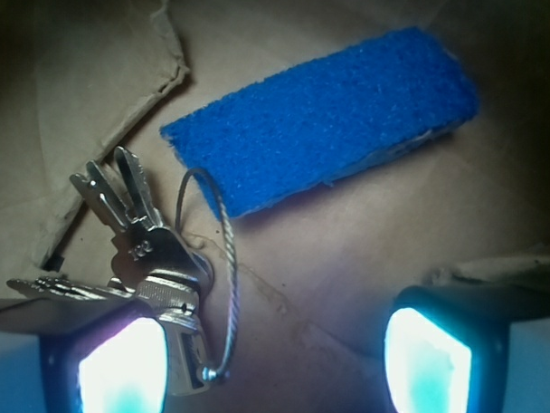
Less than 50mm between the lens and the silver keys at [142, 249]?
No
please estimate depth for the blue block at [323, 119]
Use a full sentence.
As far as I can tell, the blue block at [323, 119] is 69mm from the camera.
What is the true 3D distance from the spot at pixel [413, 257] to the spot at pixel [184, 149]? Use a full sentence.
A string stretched from the spot at pixel [413, 257] to the spot at pixel [184, 149] would measure 70mm.
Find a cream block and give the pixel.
No cream block in view, so I can't say.
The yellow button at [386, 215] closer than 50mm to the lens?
I don't see any yellow button in this image.
